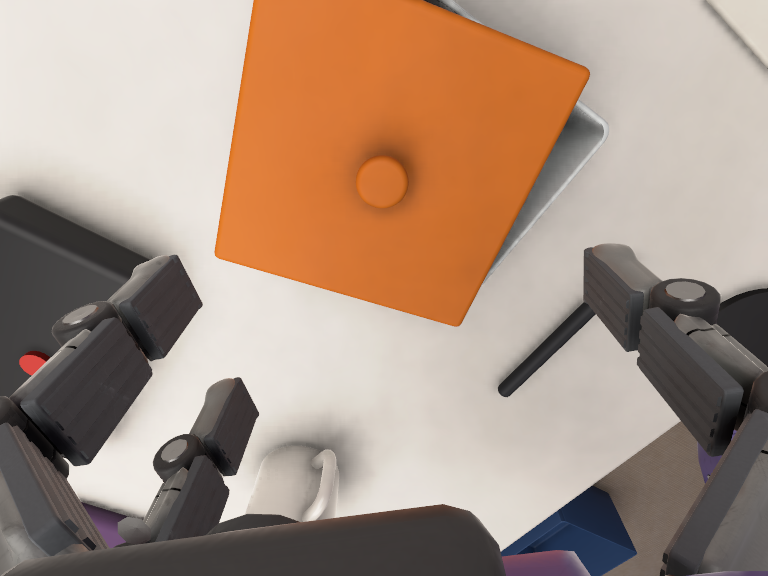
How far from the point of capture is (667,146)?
0.930 feet

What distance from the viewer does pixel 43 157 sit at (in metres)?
0.290

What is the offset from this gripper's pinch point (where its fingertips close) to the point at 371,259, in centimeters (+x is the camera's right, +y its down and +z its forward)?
(-1.1, -2.4, 9.6)

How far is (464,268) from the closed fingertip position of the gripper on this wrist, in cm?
10.9

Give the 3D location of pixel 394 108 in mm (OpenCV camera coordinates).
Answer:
(5, -86, 209)

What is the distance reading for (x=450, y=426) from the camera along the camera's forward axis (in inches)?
16.33

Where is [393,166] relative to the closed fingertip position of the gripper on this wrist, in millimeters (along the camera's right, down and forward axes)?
(1, -65, 54)

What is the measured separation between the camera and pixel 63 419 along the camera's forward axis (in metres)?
0.091

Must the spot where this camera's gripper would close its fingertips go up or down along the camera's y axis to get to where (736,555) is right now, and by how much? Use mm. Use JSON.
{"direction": "down", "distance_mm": 32}

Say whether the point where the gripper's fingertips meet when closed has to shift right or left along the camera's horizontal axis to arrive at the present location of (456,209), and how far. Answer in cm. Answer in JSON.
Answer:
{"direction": "right", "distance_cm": 3.5}

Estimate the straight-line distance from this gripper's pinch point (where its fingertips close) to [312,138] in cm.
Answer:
11.0

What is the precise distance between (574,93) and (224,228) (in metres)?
0.190

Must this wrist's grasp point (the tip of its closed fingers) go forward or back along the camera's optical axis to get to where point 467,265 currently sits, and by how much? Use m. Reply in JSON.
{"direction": "forward", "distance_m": 0.098}

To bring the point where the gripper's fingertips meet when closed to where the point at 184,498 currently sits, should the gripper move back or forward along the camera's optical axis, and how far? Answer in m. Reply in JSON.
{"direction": "back", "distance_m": 0.028}

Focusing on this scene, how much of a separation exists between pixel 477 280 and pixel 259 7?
173mm

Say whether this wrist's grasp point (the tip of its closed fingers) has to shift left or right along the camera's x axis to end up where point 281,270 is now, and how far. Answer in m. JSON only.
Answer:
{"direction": "left", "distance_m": 0.063}

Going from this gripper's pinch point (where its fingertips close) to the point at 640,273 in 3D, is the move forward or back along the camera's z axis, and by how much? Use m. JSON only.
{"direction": "back", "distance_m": 0.032}

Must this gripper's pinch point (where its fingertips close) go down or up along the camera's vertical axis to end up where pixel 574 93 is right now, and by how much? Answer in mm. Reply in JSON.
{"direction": "up", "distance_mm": 99}

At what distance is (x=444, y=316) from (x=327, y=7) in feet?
0.564

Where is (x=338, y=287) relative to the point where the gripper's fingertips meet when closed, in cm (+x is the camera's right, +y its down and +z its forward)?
(-3.1, -0.8, 10.6)
